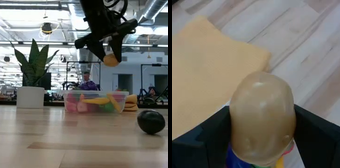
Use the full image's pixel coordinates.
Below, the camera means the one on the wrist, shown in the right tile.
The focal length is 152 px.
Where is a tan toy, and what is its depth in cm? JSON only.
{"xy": [261, 116], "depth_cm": 8.5}
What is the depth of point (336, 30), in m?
0.293
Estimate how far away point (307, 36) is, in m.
0.290
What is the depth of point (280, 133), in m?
0.089
